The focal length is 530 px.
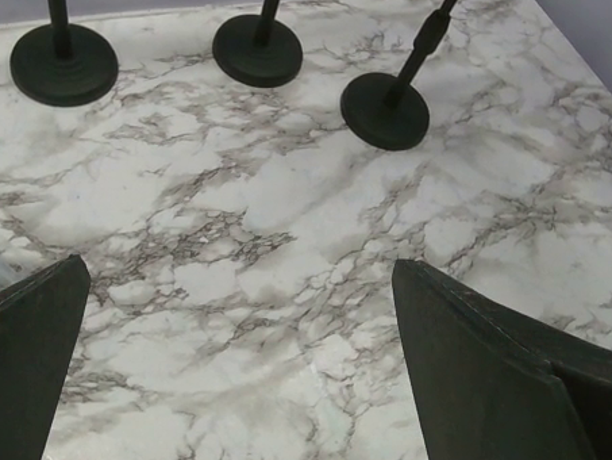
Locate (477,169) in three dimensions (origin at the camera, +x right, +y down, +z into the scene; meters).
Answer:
(0.204, -0.072, 0.645)

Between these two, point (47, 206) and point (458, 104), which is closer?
point (47, 206)

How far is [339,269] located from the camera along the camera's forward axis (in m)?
0.529

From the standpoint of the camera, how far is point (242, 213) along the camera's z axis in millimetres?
528

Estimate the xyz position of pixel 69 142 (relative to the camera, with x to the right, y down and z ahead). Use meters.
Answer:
(-0.237, -0.087, 0.509)

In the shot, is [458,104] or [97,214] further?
[458,104]

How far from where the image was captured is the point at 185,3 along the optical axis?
0.643 m

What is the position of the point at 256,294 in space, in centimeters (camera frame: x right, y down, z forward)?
(-4.7, 5.9, 49.3)

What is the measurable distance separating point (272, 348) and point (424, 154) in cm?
30.2

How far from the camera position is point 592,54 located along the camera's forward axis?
83.5 centimetres

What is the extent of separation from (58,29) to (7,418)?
0.497 metres

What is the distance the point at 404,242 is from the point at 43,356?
1.565 feet

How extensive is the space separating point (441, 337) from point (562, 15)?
0.914 metres

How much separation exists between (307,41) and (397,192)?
0.775 feet

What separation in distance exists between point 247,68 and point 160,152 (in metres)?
0.150

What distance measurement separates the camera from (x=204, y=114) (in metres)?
0.572

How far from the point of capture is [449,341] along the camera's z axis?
0.110m

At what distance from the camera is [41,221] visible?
46.5cm

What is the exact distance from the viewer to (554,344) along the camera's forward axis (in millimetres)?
90

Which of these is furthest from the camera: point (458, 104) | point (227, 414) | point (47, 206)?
point (458, 104)

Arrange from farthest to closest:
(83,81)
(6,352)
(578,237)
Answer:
(578,237) → (83,81) → (6,352)

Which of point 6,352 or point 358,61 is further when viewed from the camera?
point 358,61

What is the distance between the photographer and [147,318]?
45.4 centimetres
